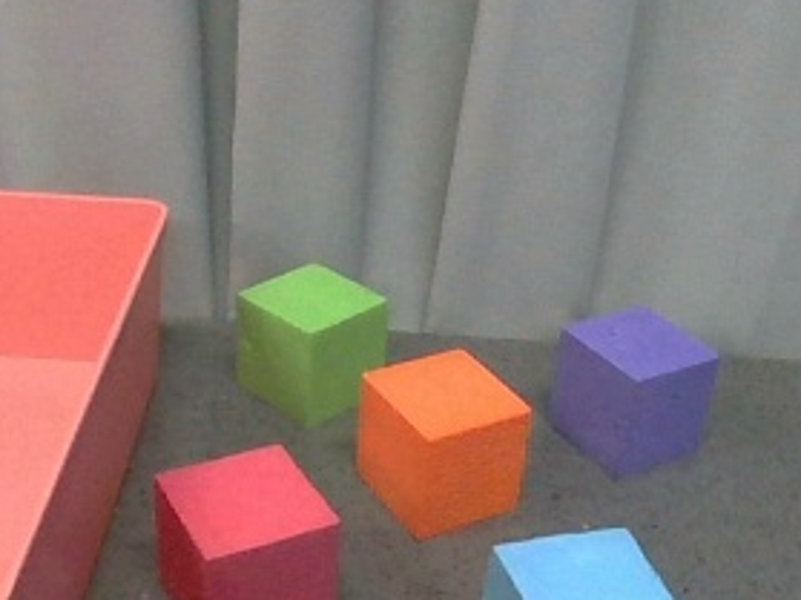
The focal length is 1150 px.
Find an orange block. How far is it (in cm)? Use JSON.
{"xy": [443, 432], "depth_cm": 52.6}
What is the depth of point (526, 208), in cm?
66.9
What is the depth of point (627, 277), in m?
0.709
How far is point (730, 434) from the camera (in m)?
0.649
